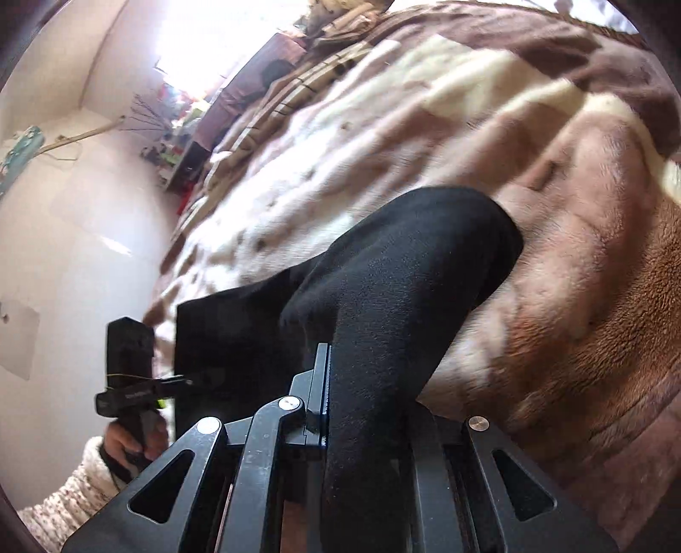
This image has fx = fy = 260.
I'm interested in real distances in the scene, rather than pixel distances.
Query: How far off is the spot at pixel (402, 316) from the spot at pixel (346, 407)? Use a full sentence.
Result: The distance from the spot at pixel (346, 407) to the spot at pixel (402, 316) is 37 mm.
Query: For this image, determine the depth of the spot at pixel (346, 407). Use a full sentence.
Result: As far as I can tell, the spot at pixel (346, 407) is 72 mm from the camera.
Query: Of the spot at pixel (379, 80) and the spot at pixel (311, 403), which has the smaller depth? Use a full sentence.
Result: Checking the spot at pixel (379, 80) against the spot at pixel (311, 403), the one with less depth is the spot at pixel (311, 403).
